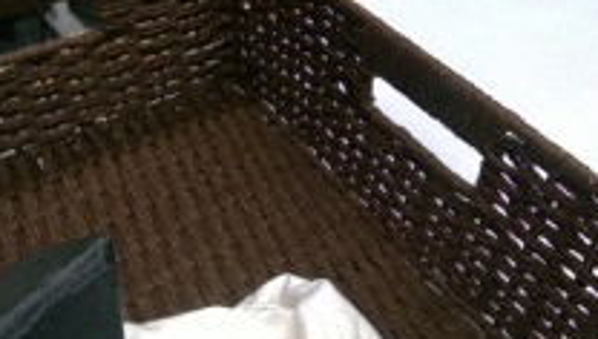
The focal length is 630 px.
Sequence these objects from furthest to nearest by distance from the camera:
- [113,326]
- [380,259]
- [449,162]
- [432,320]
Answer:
[449,162], [380,259], [432,320], [113,326]

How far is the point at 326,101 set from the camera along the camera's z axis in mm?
366

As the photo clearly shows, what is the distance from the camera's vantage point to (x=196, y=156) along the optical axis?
402 millimetres

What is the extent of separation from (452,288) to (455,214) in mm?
46

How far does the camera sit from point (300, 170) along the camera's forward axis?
0.39m

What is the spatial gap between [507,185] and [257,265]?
143 millimetres

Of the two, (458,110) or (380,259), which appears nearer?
(458,110)

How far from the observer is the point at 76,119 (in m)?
0.41

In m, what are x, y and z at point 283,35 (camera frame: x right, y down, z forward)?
(-0.008, -0.079, 0.384)

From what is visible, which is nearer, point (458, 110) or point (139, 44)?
point (458, 110)

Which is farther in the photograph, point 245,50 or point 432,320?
point 245,50

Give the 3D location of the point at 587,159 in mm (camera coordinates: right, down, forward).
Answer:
(202, -8, 418)

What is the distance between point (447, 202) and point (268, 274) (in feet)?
0.34

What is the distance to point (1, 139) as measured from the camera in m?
0.39

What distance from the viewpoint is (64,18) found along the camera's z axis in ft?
5.67

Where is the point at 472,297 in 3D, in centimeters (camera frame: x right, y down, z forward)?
(9.0, 6.6, 31.0)

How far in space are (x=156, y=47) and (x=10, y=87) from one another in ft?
0.28

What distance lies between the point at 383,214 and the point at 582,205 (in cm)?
13.7

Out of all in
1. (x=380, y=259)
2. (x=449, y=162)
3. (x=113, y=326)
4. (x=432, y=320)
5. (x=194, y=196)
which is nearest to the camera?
(x=113, y=326)

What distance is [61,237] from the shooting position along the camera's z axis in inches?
13.93

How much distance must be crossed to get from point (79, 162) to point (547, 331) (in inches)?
11.28

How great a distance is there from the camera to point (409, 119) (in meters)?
0.45

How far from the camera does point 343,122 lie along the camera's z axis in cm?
35.7
